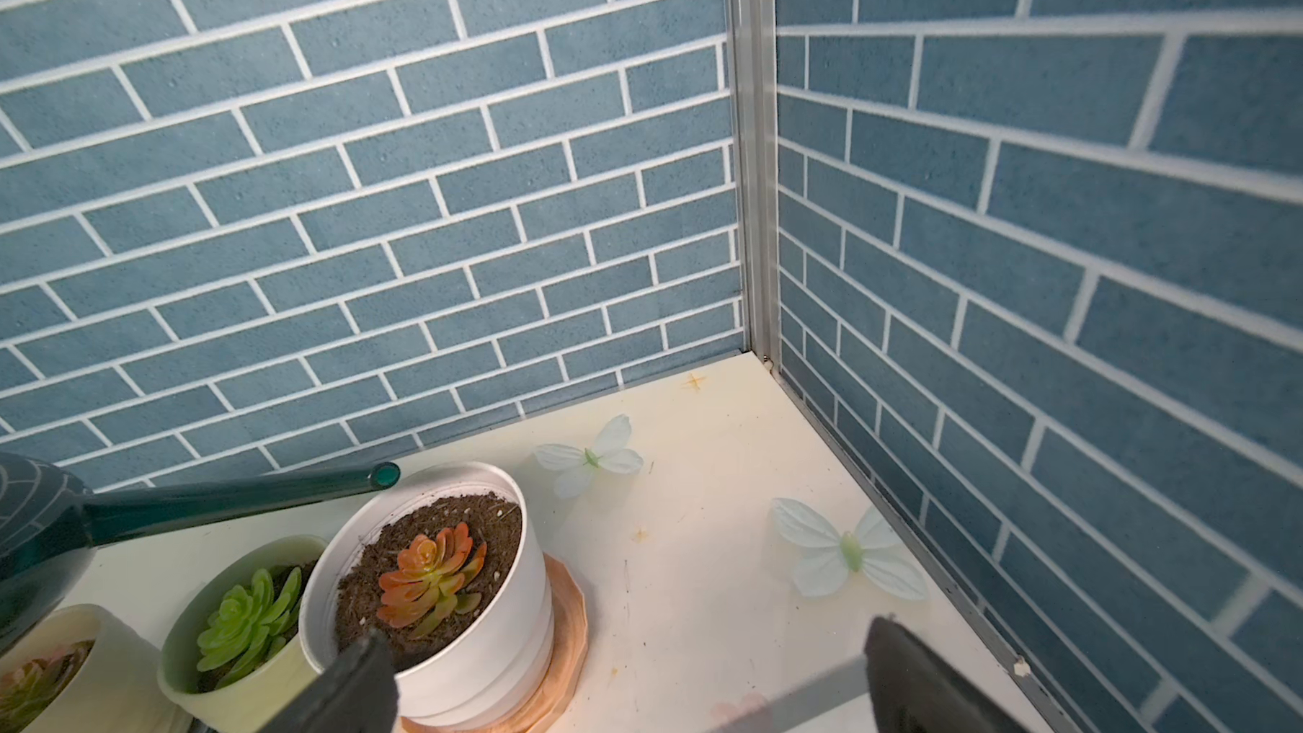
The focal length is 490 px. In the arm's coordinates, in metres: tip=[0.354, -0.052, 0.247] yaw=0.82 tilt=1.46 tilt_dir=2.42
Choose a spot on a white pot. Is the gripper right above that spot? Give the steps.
White pot: at (489, 640)
Spot straight below the gripper: below the image
Gap right in the image ≈ -0.097 m
Gap up in the image ≈ 0.085 m
Image right, in the arm's axes = (cos(yaw), sin(yaw)) = (cos(0.82), sin(0.82)) = (0.682, 0.731)
Image up, in the arm's axes = (-sin(yaw), cos(yaw)) = (-0.731, 0.682)
Move = gap right × image right + gap up × image up = -0.097 × (0.682, 0.731) + 0.085 × (-0.731, 0.682) = (-0.128, -0.013) m
Goal = tip + move = (0.354, -0.052) + (-0.128, -0.013) = (0.226, -0.065) m
Distance to move = √((-0.128)² + (-0.013)²) = 0.129 m
Lined up (within 0.02 m)? 0.129 ≥ 0.02, so no
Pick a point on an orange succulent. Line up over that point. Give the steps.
Orange succulent: at (433, 581)
Spot straight below the gripper: below the image
Gap right in the image ≈ -0.138 m
Gap up in the image ≈ 0.119 m
Image right, in the arm's axes = (cos(yaw), sin(yaw)) = (cos(0.82), sin(0.82)) = (0.682, 0.731)
Image up, in the arm's axes = (-sin(yaw), cos(yaw)) = (-0.731, 0.682)
Move = gap right × image right + gap up × image up = -0.138 × (0.682, 0.731) + 0.119 × (-0.731, 0.682) = (-0.181, -0.020) m
Goal = tip + move = (0.354, -0.052) + (-0.181, -0.020) = (0.173, -0.072) m
Distance to move = √((-0.181)² + (-0.020)²) = 0.182 m
Lined up already (within 0.02 m)? 0.182 ≥ 0.02, so no
